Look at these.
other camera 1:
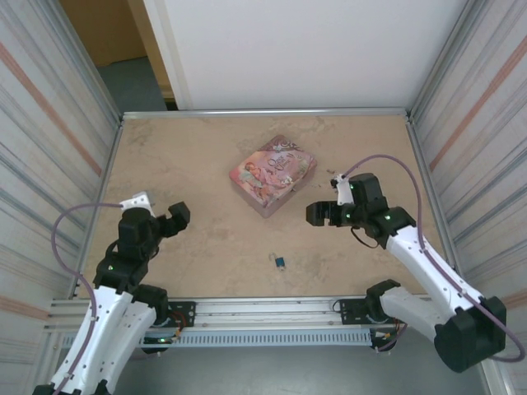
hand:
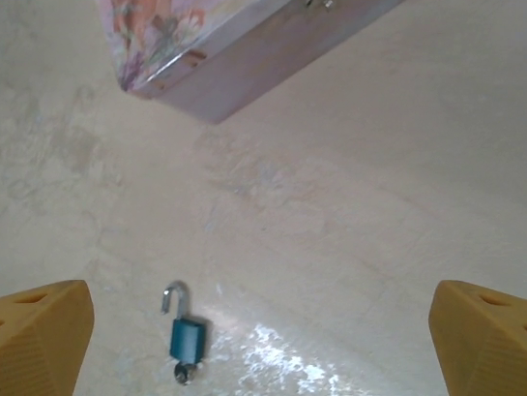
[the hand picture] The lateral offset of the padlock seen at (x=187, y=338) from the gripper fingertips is 0.049 m left.
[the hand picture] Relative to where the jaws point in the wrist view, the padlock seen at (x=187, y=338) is 0.150 m down.
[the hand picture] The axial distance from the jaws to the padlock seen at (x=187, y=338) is 0.106 m.
